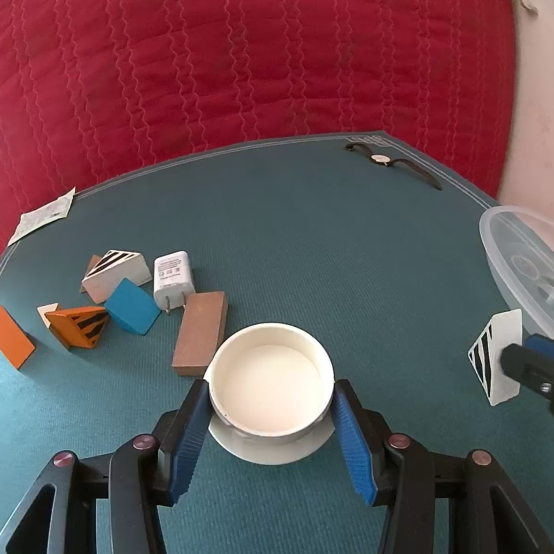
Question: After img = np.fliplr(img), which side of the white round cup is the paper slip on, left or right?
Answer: Right.

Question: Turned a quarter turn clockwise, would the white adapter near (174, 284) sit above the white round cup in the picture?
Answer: Yes.

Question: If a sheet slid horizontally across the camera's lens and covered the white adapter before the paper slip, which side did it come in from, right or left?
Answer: Right.

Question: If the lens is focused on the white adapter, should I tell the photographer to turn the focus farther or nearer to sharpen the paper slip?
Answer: Farther.

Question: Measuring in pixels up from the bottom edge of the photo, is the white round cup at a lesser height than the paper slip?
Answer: Yes.

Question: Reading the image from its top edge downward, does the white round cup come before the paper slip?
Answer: No.

